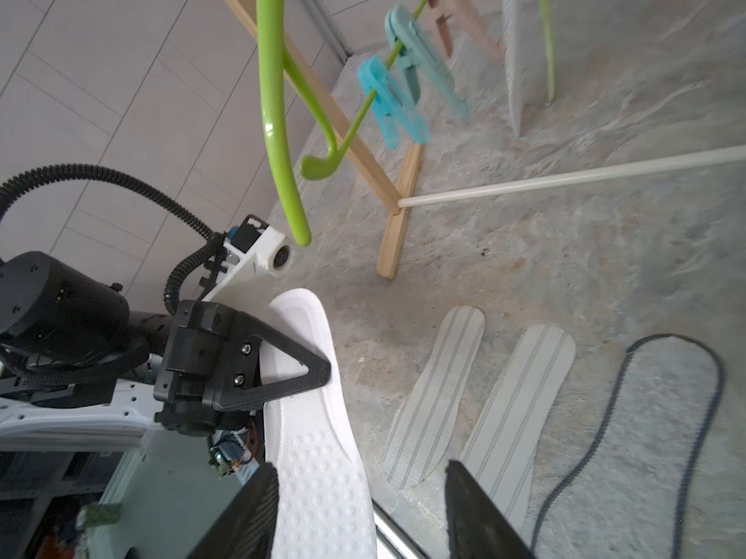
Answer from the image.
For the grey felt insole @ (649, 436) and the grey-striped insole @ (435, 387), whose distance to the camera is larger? the grey-striped insole
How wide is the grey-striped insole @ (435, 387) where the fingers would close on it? approximately 5.8 cm
